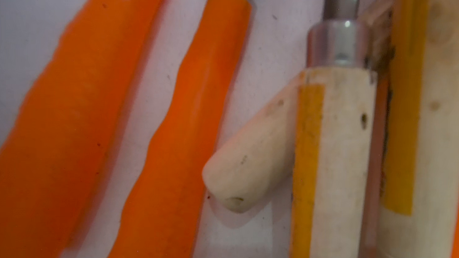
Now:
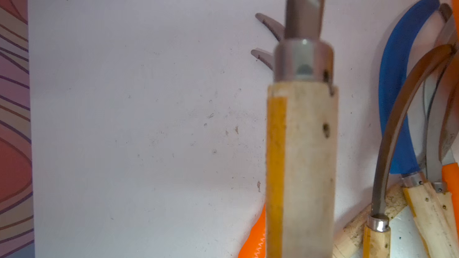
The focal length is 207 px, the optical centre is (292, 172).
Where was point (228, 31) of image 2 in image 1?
out of view
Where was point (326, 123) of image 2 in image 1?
moved
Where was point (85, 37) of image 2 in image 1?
out of view
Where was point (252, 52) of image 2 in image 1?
out of view
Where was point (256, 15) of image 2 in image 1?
out of view
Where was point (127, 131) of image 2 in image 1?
out of view
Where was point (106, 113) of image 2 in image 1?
out of view
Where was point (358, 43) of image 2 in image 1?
out of view
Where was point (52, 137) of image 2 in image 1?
out of view
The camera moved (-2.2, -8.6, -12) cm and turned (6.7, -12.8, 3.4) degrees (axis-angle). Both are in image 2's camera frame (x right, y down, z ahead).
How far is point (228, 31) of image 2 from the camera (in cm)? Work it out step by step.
In image 1: out of view, so can't triangulate
Depth ≈ 23.1 cm
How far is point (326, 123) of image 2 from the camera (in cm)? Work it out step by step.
In image 1: it moved, so can't triangulate
Depth ≈ 5.3 cm
